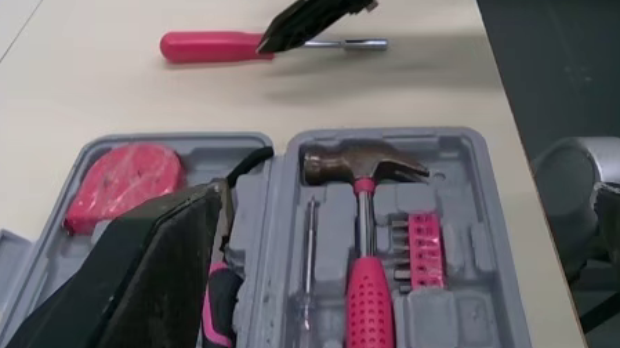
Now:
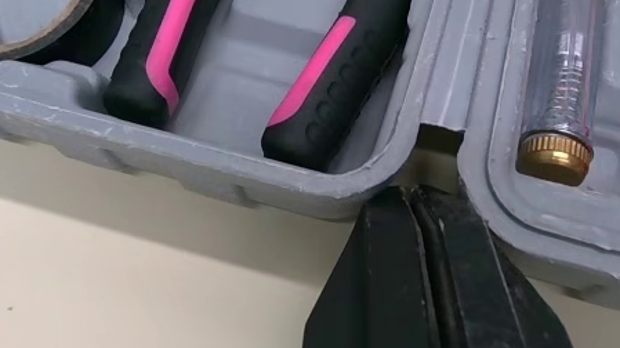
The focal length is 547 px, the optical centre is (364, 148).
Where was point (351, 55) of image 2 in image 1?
out of view
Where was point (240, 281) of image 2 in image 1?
out of view
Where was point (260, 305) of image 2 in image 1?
out of view
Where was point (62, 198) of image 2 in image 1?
out of view
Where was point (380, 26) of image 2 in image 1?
out of view
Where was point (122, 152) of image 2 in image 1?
out of view
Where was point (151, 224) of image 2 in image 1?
out of view
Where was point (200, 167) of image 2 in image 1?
out of view
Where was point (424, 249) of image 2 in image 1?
out of view
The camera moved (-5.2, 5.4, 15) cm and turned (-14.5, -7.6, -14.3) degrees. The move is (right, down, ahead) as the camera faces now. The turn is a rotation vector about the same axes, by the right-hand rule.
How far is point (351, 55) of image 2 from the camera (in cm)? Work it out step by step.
Same point in image 1: out of view, so can't triangulate
Estimated depth ≈ 9.9 cm
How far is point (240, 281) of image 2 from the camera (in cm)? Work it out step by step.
Same point in image 1: out of view, so can't triangulate
Estimated depth ≈ 9.9 cm
